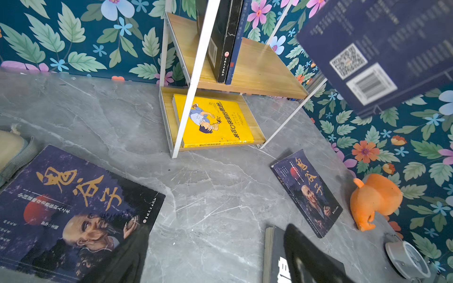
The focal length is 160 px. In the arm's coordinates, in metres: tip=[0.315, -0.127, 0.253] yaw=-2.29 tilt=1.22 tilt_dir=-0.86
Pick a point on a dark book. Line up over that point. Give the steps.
Dark book: pixel (73, 208)
Going straight down, the gripper lands at: (162, 272)
Offset right in the picture ≈ -0.154 m
Offset up in the picture ≈ 0.071 m
Picture right, in the arm's axes = (cos(yaw), sin(yaw)) = (cos(-2.29), sin(-2.29)) = (-0.659, -0.752)
Picture up, in the arm's axes = (-sin(yaw), cos(yaw)) = (0.752, -0.659)
Move = offset right × picture right + offset up × picture up = -0.154 × (-0.659, -0.752) + 0.071 × (0.752, -0.659) = (0.155, 0.069) m
New position = tip + move = (0.315, -0.127) + (0.155, 0.069) = (0.470, -0.058) m
Length of the move = √(0.155² + 0.069²) = 0.170 m
Lined up already (within 0.02 m)? 0.170 ≥ 0.02, so no
